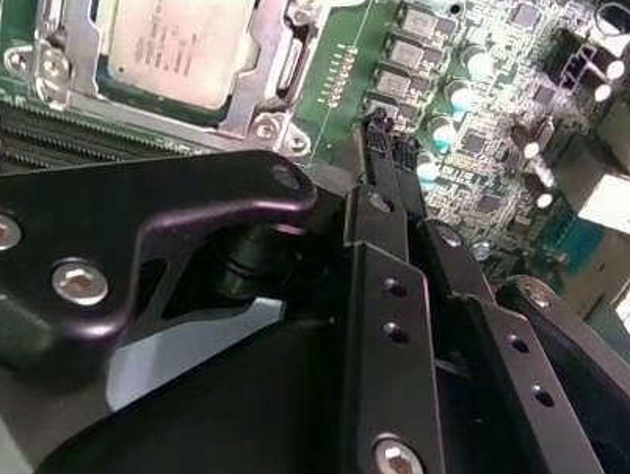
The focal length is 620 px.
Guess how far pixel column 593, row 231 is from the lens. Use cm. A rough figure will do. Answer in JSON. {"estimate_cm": 22}
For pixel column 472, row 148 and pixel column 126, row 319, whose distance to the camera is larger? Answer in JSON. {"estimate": "pixel column 472, row 148"}
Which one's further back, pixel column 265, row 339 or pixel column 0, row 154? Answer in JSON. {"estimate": "pixel column 0, row 154"}
